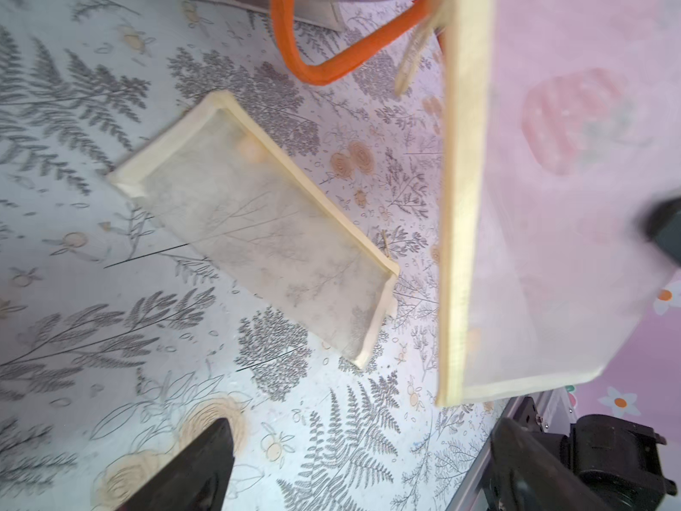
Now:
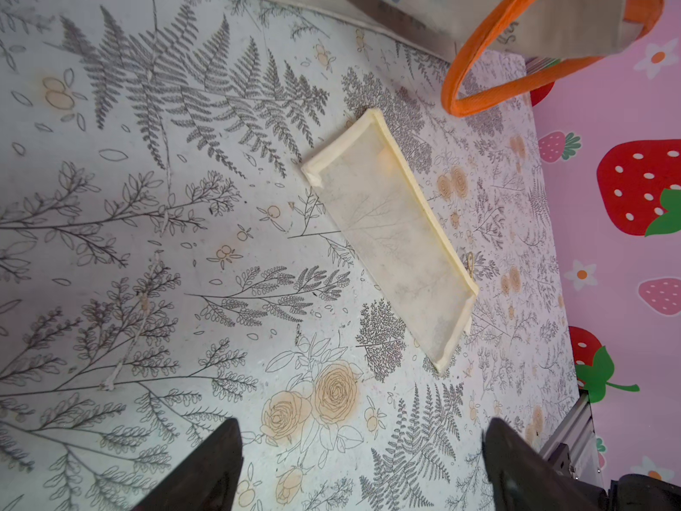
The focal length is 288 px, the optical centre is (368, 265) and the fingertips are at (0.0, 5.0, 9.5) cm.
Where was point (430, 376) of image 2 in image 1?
[350, 375]
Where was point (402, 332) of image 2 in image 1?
[303, 337]
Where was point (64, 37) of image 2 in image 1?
out of view
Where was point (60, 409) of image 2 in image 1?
out of view
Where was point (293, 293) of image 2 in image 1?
[125, 333]
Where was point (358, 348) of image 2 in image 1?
[241, 372]
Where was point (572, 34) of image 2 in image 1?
out of view
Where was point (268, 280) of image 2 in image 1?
[78, 327]
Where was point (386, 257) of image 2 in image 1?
[268, 258]
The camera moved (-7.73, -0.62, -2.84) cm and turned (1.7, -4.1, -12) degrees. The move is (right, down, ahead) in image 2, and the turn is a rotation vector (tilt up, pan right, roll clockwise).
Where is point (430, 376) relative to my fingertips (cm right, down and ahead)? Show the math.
In image 1: (350, 375)
Lens distortion: small
Corrected for the turn = (350, 375) rotated by (-1.7, 4.1, 12) degrees = (347, 380)
Disparity in x = 347 - 430 = -83 px
Pixels from centre = 347 - 368 = -21 px
Depth = (focal length · move right - pixels from centre · move ahead) / disparity = (288 · (-7.73) - (-21) · (-2.84)) / (-83) = (-2226.24 - 59.64) / (-83) = -2285.88 / (-83) = 27.5 cm
Right of the camera ≈ 6.0 cm
Down from the camera ≈ 10.0 cm
Offset = (right, down, depth) - fingertips = (6.0, 10.0, 27.5) - (0.0, 5.0, 9.5) = (6.0, 5.0, 18.0) cm
Would the fingertips close on that exact spot? no
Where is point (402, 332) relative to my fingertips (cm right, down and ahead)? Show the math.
In image 1: (303, 337)
Lens distortion: small
Corrected for the turn = (303, 337) rotated by (-1.7, 4.1, 12) degrees = (310, 332)
Disparity in x = 310 - 402 = -92 px
Pixels from centre = 310 - 368 = -58 px
Depth = (focal length · move right - pixels from centre · move ahead) / disparity = (288 · (-7.73) - (-58) · (-2.84)) / (-92) = (-2226.24 - 164.72) / (-92) = -2390.96 / (-92) = 26.0 cm
Right of the camera ≈ 3.1 cm
Down from the camera ≈ 5.7 cm
Offset = (right, down, depth) - fingertips = (3.1, 5.7, 26.0) - (0.0, 5.0, 9.5) = (3.1, 0.7, 16.5) cm
Would the fingertips close on that exact spot? no
